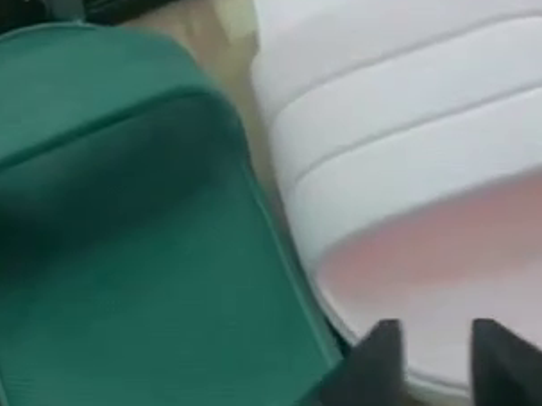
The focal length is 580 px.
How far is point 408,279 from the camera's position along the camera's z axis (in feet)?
0.466

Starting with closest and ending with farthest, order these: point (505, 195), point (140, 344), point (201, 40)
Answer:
point (505, 195) → point (140, 344) → point (201, 40)

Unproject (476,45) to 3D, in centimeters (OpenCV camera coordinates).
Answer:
(5.3, -4.1, 14.6)

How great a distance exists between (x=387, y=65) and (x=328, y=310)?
0.066 meters

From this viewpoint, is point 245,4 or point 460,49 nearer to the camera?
point 460,49

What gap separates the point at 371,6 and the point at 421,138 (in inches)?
1.89

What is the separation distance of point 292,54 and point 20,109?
77 mm

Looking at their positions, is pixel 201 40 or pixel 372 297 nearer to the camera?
pixel 372 297

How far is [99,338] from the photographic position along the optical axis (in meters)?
0.168

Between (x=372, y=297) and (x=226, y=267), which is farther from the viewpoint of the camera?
(x=226, y=267)

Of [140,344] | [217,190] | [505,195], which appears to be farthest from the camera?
[217,190]

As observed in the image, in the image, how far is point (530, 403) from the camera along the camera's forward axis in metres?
0.066

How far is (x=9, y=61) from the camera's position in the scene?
0.216 m

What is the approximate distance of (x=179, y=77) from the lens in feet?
0.578

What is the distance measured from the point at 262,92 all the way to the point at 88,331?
8.3cm

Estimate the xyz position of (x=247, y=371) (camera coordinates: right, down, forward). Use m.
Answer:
(-0.005, 0.042, 0.147)

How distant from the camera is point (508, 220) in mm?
138

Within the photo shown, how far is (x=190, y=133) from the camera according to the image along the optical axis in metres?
0.191

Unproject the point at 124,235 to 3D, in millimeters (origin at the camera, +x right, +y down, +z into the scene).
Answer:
(-43, 10, 186)

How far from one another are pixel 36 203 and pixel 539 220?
15.3cm

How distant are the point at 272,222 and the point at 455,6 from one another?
7.8 cm

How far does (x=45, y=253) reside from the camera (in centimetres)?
19.1

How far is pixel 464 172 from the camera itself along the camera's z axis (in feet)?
0.436
